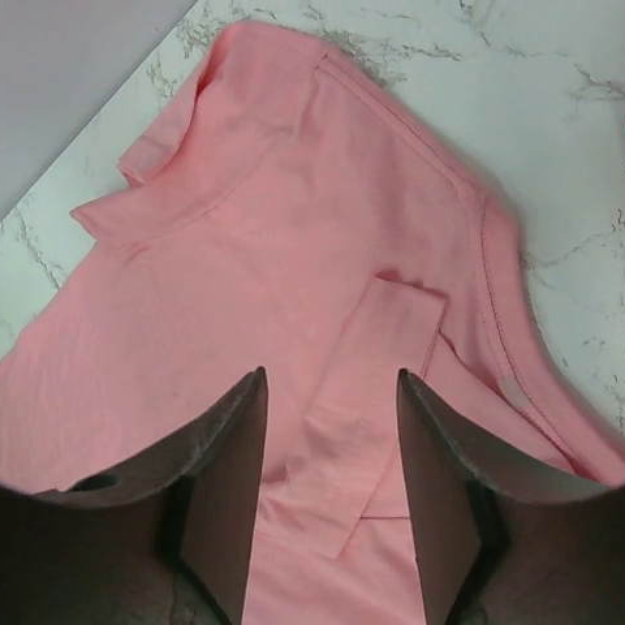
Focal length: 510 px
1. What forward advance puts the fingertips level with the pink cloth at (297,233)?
14.8 cm
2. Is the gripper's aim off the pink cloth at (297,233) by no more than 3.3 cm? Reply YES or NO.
NO
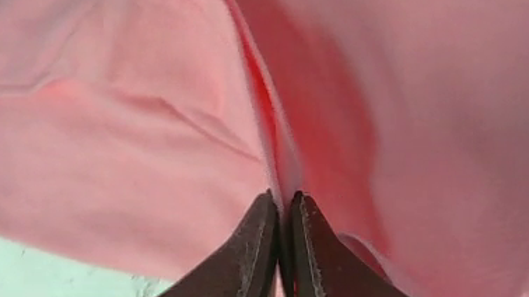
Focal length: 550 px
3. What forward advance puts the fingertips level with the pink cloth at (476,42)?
3.5 cm
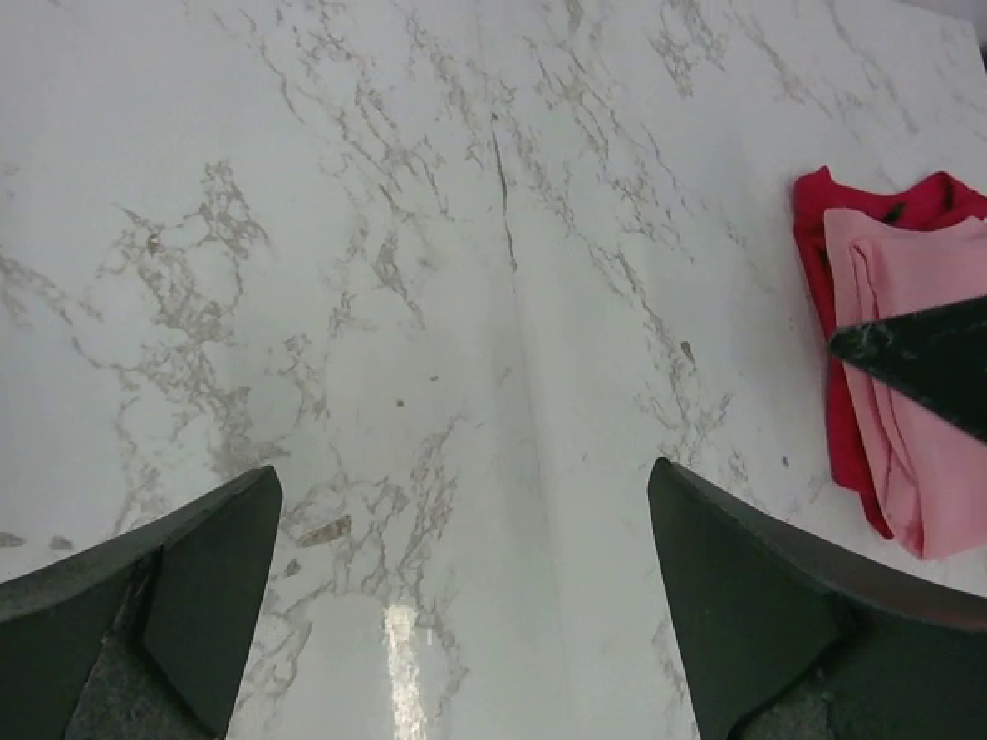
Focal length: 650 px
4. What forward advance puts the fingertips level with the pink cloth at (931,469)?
12.9 cm
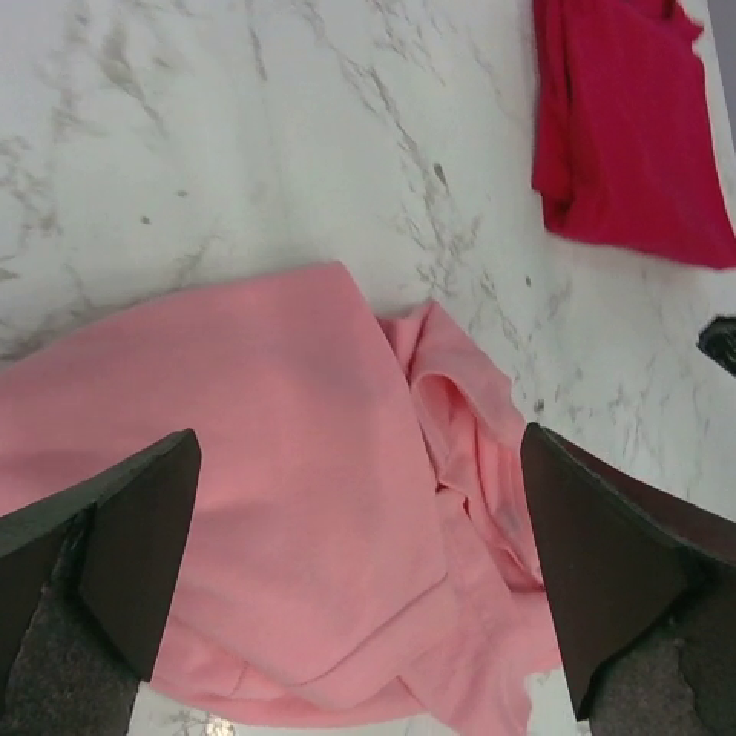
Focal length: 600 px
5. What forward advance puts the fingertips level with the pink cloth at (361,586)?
1.9 cm
